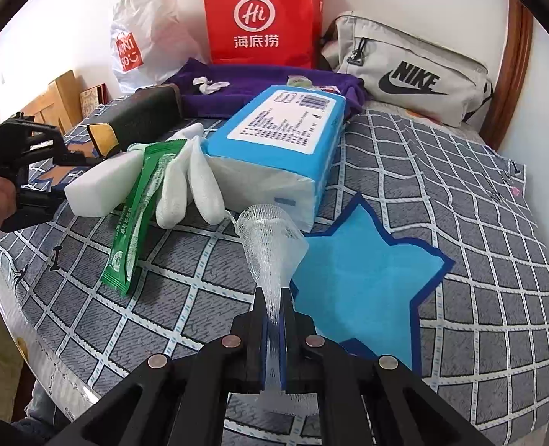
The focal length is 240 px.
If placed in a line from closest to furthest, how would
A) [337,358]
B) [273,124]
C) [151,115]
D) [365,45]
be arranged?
[337,358]
[273,124]
[151,115]
[365,45]

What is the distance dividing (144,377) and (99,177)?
5.74 inches

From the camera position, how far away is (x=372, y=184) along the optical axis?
210 millimetres

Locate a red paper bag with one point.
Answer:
(260, 20)

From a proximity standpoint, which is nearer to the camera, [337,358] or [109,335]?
[337,358]

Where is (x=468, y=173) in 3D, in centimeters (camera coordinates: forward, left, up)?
(24.3, -27.1, 7.3)

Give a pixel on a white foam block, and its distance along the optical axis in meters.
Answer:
(103, 188), 0.139 meters

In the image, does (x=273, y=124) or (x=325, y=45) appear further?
(x=325, y=45)

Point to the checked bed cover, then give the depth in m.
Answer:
[176,288], 0.146 m

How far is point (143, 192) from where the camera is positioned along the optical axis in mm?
153

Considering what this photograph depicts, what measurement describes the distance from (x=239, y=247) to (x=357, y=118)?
26.9 centimetres

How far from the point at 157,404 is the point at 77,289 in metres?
0.16

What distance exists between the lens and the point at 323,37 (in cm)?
39.1

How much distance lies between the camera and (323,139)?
163 mm

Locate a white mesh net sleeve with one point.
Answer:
(272, 242)

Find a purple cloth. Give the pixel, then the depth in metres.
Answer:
[260,85], 0.392 metres

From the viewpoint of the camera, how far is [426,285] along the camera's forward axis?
0.452ft

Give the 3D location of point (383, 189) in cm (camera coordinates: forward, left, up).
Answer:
(20.6, -10.3, 3.2)

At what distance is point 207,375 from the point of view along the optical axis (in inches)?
2.29

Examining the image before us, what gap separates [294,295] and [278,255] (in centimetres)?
3.0

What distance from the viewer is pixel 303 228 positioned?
0.571 ft

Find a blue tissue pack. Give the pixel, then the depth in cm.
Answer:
[280,142], 15.6 cm

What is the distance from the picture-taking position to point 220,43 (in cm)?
39.2
